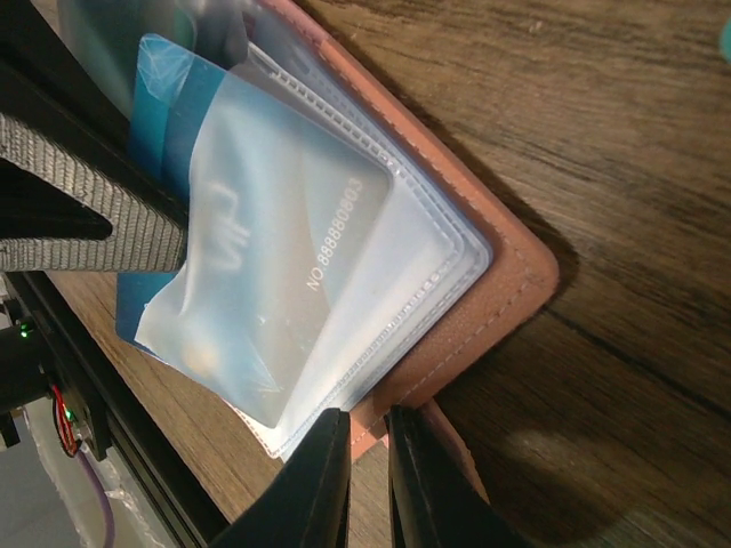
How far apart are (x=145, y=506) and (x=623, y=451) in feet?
1.08

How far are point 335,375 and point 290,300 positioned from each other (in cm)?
1.8

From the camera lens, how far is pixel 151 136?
8.9 centimetres

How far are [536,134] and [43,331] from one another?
0.39 m

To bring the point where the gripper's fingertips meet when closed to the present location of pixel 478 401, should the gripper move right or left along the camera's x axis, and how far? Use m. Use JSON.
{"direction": "right", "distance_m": 0.020}

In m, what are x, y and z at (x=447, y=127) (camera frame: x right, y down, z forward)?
(0.013, -0.023, 0.071)

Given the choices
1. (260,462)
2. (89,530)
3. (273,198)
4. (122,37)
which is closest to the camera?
(273,198)

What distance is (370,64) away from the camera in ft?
0.25

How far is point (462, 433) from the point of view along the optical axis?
0.09 metres

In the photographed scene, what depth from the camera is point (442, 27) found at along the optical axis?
6.6cm

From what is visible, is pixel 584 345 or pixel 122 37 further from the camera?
pixel 122 37

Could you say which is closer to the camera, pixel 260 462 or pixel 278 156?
pixel 278 156

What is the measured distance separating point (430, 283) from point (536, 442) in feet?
0.11

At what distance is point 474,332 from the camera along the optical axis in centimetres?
7.4

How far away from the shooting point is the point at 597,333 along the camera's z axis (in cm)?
6.4

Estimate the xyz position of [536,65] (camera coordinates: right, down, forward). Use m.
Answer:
(0.023, -0.028, 0.059)

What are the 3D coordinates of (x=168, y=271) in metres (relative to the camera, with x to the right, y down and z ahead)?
(-0.044, -0.001, 0.101)

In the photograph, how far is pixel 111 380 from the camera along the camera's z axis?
29.3 centimetres

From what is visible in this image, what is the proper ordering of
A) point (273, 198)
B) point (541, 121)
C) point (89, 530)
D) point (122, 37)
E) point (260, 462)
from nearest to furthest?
point (541, 121) → point (273, 198) → point (122, 37) → point (260, 462) → point (89, 530)

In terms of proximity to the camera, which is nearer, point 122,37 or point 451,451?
point 451,451

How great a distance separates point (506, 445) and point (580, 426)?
0.02m

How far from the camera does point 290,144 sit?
0.253 ft

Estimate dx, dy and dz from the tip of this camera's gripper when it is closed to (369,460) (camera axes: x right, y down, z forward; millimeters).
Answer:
(0, 12, 15)

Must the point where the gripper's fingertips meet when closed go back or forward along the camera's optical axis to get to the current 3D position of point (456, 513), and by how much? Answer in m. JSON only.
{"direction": "back", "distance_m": 0.040}

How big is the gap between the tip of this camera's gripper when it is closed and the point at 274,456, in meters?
0.04

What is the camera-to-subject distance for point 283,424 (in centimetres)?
11.3

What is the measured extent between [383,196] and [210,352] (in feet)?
0.21
